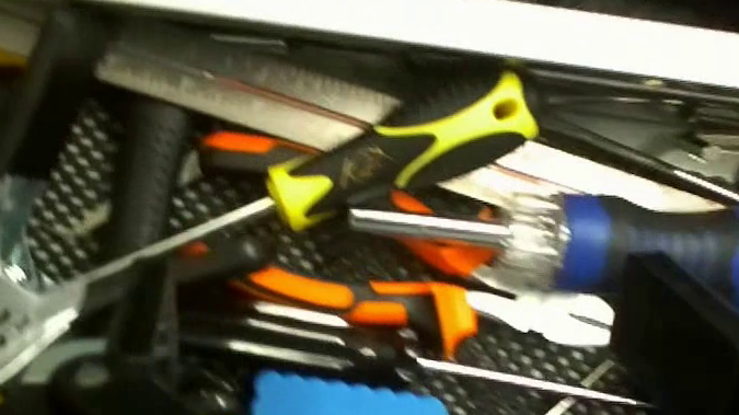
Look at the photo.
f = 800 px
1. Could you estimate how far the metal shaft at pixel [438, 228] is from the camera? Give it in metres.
0.252
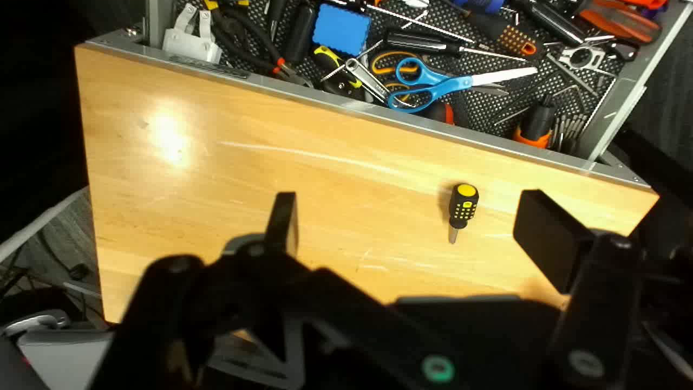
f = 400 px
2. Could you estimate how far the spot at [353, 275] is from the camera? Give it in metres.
0.609
